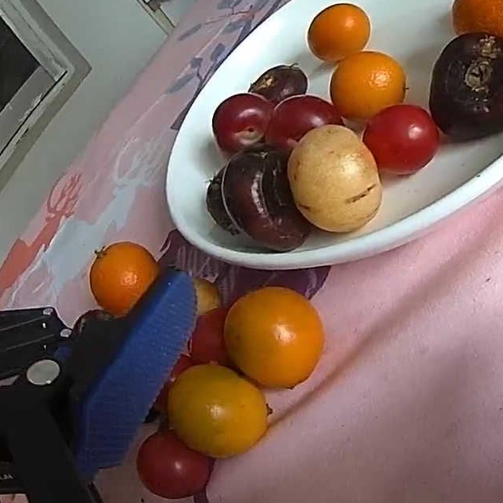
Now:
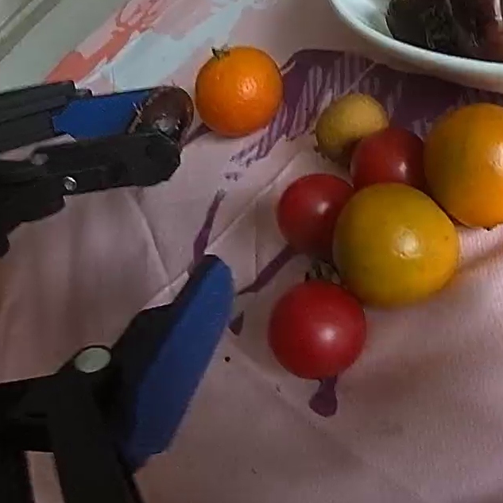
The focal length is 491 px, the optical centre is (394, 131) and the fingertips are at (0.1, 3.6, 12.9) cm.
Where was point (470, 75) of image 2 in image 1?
[257, 264]
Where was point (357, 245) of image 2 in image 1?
[180, 415]
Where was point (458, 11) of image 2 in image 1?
[232, 208]
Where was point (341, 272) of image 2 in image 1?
[178, 433]
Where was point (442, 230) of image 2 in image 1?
[242, 398]
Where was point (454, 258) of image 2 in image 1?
[262, 415]
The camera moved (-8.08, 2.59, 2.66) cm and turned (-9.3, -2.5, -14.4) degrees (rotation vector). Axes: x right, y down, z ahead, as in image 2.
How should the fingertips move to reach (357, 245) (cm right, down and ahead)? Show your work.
Match in image 1: (180, 415)
Lens distortion: too large to triangulate
Depth by eye ≈ 13.3 cm
Right of the camera = (x - centre x) * depth / focal length = (357 - 394) * 13.3 / 491 = -1.0 cm
Down from the camera = (y - centre y) * depth / focal length = (245 - 131) * 13.3 / 491 = 3.1 cm
From the fingertips = (right, down, depth) - fingertips = (-1.0, 3.1, 13.3) - (0.1, 3.6, 12.9) = (-1.1, -0.5, 0.4) cm
Would closing now pinch that exact spot? yes
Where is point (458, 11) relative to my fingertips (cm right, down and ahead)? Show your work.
Match in image 1: (232, 208)
Lens distortion: small
With the camera's turn undone = (232, 208) rotated by (9.3, 2.5, 14.4) degrees = (252, 89)
Disparity in x = 252 - 458 = -206 px
Pixels from centre = 252 - 394 = -142 px
Depth = (focal length * move right - pixels from centre * move ahead) / disparity = (491 * (-8.08) - (-142) * 2.66) / (-206) = (-3967.28 - (-377.72)) / (-206) = -3589.56 / (-206) = 17.4 cm
Right of the camera ≈ 2.4 cm
Down from the camera ≈ -4.4 cm
From the fingertips = (right, down, depth) - fingertips = (2.4, -4.4, 17.4) - (0.1, 3.6, 12.9) = (2.3, -8.0, 4.5) cm
Would closing now pinch that exact spot? no
